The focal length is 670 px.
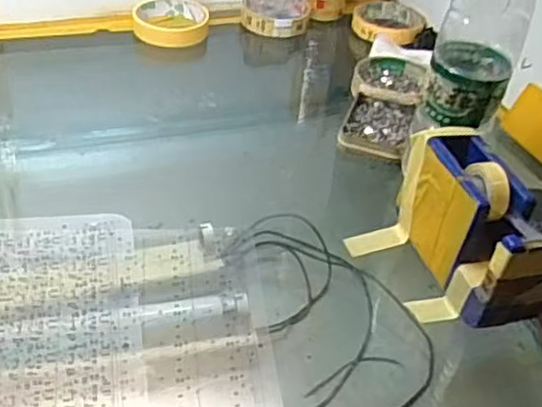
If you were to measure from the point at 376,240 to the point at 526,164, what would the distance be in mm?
224

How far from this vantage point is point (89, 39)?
2.572 ft

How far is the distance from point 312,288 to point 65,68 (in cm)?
43.2

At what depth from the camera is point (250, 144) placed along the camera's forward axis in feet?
3.023

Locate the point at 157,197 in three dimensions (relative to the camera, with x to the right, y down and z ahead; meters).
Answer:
(-0.160, -0.008, 0.925)

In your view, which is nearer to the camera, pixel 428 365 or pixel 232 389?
pixel 232 389

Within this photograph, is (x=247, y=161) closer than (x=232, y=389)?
No

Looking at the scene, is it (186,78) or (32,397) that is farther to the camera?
(186,78)

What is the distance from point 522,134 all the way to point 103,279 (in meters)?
0.443

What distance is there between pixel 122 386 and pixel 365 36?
0.573m

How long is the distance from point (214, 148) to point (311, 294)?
0.303m

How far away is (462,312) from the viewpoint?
1.524 ft

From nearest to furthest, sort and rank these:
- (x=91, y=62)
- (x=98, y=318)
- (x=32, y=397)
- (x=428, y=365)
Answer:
1. (x=32, y=397)
2. (x=98, y=318)
3. (x=428, y=365)
4. (x=91, y=62)

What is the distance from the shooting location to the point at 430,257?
49.8 cm

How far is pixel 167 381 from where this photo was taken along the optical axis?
1.306ft

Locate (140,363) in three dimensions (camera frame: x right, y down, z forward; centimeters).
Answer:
(-8.1, 9.9, 40.5)

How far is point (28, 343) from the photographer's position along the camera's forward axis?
40.8 centimetres

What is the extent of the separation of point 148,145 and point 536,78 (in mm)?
490

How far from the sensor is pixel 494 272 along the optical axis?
1.397 feet

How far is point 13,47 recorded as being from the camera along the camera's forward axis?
77.1 centimetres

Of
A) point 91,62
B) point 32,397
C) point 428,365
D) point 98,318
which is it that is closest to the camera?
point 32,397

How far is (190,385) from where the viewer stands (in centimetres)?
39.8

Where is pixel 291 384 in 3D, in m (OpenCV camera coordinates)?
(0.019, 0.169, 0.618)
